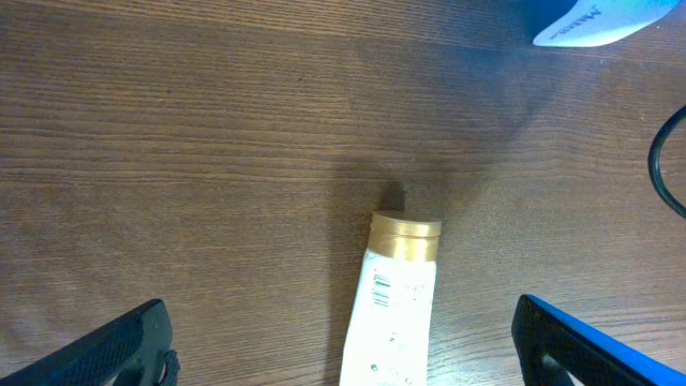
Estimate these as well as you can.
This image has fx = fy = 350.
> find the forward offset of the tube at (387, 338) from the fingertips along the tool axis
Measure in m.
about 0.099 metres
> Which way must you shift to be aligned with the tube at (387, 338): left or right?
right
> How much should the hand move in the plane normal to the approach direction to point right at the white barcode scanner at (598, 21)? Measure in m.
0.189 metres to the right and 0.074 metres up
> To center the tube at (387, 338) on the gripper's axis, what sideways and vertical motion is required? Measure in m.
0.030 metres to the right and 0.121 metres down
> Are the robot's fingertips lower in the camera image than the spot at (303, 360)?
no
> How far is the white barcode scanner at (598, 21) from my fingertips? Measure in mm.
about 296 millimetres
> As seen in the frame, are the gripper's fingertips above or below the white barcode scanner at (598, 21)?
below
